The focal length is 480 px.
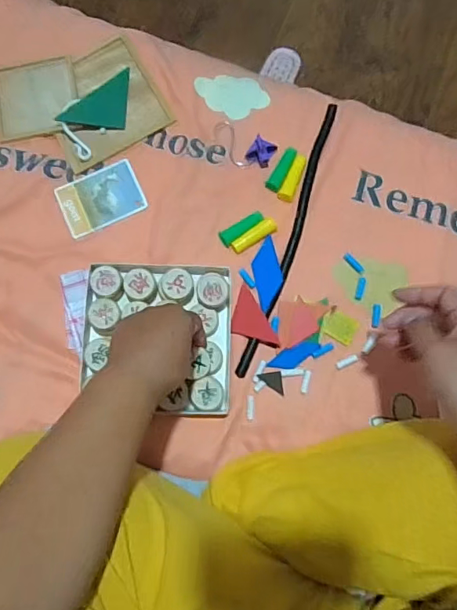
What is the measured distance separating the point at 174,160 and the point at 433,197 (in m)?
0.320

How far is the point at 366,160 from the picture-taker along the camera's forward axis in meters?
0.603

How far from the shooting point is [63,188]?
22.63 inches

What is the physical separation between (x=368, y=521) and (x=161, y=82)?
1.754 feet

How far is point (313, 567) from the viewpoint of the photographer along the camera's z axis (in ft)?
1.502

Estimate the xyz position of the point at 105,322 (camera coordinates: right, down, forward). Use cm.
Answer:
(-13.8, 1.8, 53.1)

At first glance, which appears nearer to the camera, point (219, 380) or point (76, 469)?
point (76, 469)

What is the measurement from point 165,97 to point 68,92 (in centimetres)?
12.7

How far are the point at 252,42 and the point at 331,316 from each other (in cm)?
84.9

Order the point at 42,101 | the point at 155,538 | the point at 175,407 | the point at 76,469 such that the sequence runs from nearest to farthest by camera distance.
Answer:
the point at 76,469 < the point at 155,538 < the point at 175,407 < the point at 42,101

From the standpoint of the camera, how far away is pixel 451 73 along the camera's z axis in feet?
3.709

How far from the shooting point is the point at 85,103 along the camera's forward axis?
1.897 ft

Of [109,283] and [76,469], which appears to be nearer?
[76,469]

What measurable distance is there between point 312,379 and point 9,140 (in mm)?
471

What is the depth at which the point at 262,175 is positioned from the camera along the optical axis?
0.589 meters

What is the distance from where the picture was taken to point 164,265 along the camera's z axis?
560mm

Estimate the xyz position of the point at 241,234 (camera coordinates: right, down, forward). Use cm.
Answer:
(1.5, -8.6, 57.3)

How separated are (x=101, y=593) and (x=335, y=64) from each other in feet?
3.798

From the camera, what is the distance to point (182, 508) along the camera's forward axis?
39.8 cm

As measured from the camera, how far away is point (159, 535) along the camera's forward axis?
0.369m

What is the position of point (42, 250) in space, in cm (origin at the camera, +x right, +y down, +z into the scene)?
(-22.6, -6.6, 56.4)

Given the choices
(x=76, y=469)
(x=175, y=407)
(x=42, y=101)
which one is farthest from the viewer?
(x=42, y=101)
